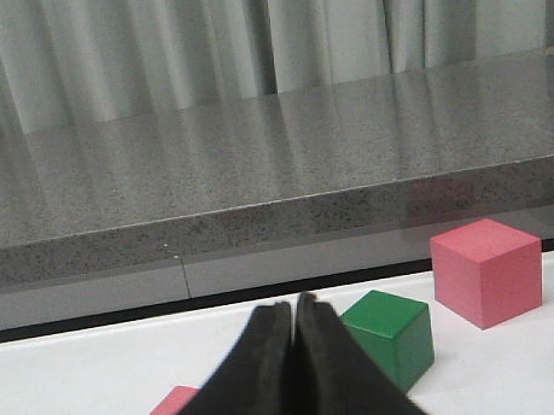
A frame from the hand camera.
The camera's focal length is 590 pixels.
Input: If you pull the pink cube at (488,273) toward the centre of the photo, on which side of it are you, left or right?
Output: left
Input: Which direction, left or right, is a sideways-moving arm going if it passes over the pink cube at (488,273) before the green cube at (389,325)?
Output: left
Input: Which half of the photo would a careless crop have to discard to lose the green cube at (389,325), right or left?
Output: right
